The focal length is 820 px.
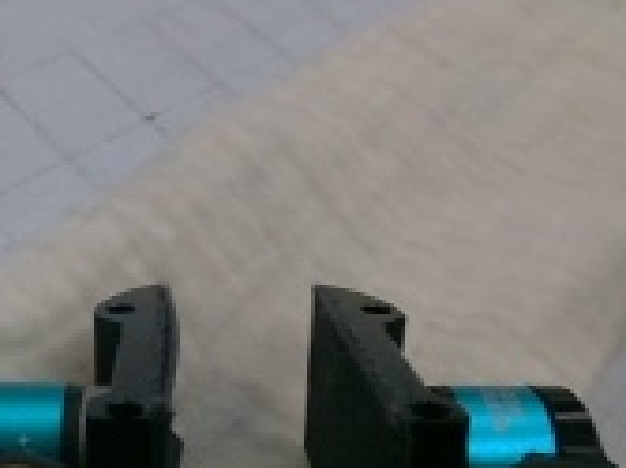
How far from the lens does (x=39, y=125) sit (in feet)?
0.489

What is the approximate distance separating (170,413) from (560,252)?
9.9 centimetres

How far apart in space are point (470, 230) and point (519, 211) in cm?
1.3

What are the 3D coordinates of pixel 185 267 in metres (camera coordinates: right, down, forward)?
(-0.019, 0.005, 0.122)

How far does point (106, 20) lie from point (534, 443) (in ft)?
0.431

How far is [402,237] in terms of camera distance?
0.480 ft

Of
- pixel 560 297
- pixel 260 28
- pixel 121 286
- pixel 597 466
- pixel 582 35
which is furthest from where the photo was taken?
pixel 582 35

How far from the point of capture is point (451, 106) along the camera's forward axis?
0.588ft

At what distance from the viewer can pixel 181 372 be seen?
10.7 centimetres

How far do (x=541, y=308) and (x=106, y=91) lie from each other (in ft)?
0.294

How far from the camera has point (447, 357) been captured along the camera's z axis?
0.125 meters

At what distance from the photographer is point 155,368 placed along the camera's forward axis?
0.255ft

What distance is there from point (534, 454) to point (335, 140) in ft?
0.296

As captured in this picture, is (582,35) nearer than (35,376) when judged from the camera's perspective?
No

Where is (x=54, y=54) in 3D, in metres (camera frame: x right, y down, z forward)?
(-0.053, -0.037, 0.163)

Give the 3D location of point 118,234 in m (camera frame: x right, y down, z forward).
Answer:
(-0.029, 0.000, 0.120)

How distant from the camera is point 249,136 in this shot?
15.1cm

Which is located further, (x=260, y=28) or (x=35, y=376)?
(x=260, y=28)

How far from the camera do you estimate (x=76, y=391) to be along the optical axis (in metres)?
0.078

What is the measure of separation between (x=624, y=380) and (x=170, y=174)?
0.084 meters

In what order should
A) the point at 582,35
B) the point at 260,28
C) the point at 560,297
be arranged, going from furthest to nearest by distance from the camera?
the point at 582,35 → the point at 260,28 → the point at 560,297

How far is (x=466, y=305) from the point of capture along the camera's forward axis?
0.136 metres
